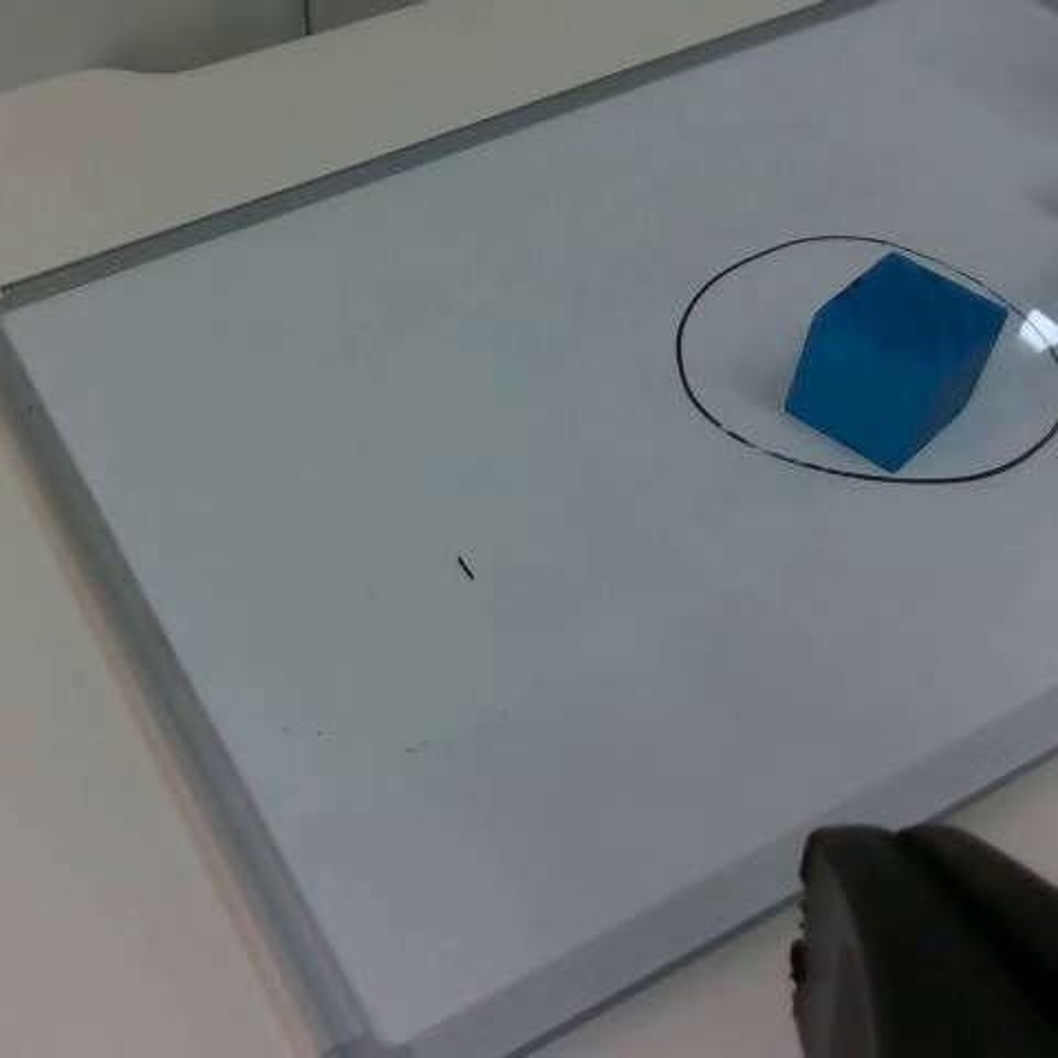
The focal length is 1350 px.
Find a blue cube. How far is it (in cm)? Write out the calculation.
Position in the image: (898, 347)
Opposite edges: (846, 444), (936, 274)
Span in the image = √((936 - 846)² + (444 - 274)²) = 192 px
Physical span ≈ 6.8 cm
Distance = focal length × physical span / span in the image = 1350 × 6.8 / 192 = 47.8 cm
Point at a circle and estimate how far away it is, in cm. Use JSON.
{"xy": [761, 340], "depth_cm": 55.7}
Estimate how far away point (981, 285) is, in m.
0.575
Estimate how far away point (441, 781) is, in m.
0.433
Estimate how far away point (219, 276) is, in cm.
60.2
